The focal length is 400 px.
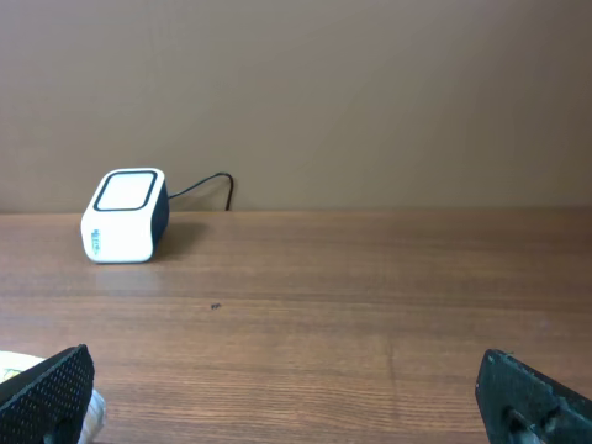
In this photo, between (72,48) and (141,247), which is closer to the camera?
(141,247)

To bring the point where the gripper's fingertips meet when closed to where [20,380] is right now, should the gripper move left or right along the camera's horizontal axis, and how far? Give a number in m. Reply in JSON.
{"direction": "left", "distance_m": 0.048}

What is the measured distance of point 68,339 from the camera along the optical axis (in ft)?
1.231

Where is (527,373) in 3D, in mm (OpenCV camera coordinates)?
(45, 29, 79)

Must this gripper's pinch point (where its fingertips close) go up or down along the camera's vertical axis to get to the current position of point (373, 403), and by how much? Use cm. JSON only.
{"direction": "down", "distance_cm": 10.4}

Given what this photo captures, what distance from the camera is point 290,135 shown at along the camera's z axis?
1.944ft

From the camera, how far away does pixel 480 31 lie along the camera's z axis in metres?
0.521

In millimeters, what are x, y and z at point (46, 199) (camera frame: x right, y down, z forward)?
(-419, -38, 656)

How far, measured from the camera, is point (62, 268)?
1.615 feet

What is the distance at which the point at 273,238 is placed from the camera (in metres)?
0.545

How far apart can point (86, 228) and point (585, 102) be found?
678mm

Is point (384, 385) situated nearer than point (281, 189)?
Yes

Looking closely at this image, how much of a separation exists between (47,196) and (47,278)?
242 millimetres

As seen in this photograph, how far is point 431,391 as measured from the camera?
1.027 ft

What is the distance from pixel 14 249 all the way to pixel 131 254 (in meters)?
0.191

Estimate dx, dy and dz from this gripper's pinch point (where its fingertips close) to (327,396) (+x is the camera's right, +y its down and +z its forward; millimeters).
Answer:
(27, 101, 216)

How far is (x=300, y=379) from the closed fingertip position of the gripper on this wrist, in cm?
25.2

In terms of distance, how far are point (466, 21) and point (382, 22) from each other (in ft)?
0.350

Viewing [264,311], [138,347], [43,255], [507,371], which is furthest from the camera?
[43,255]

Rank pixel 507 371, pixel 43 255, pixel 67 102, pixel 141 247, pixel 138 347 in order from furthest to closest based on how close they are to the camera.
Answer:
pixel 67 102 > pixel 43 255 > pixel 141 247 > pixel 138 347 > pixel 507 371

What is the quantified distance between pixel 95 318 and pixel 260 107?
35.2cm

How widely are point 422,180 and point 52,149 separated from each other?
1.903 feet

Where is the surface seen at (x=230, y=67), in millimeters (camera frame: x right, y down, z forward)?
(-92, -216, 554)

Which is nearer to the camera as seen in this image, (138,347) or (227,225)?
(138,347)

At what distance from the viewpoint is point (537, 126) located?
0.571m

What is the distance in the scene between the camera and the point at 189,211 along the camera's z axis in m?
0.655

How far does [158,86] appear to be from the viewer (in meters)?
0.570
